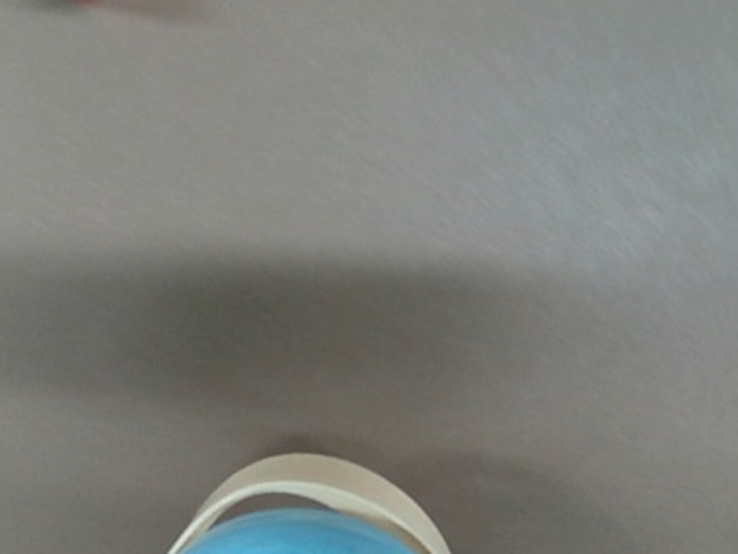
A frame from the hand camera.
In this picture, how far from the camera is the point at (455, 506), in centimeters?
around 18.2 cm

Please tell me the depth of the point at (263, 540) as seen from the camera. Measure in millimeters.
around 125 mm

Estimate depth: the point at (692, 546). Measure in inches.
around 7.0 in

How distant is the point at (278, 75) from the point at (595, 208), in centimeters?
around 7.5 cm

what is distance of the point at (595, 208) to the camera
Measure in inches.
around 7.0 in

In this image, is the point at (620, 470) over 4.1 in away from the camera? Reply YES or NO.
YES

